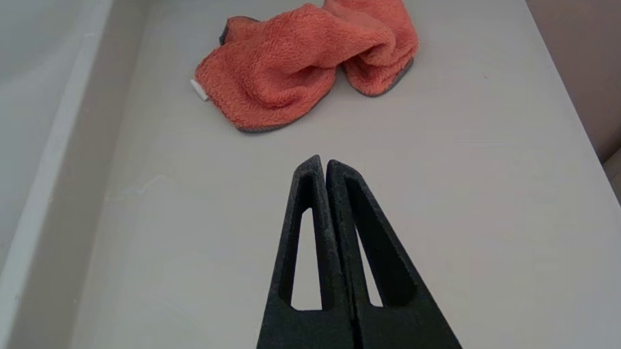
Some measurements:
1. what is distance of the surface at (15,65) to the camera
39.4cm
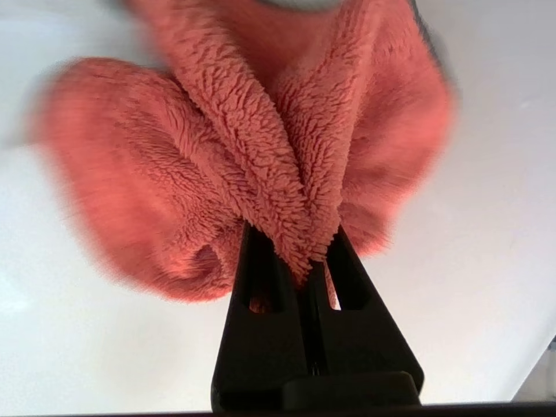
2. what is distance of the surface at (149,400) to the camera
20.9cm
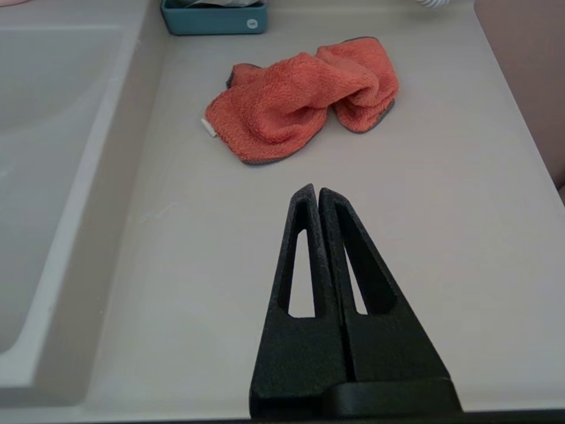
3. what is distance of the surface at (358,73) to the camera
33.0cm
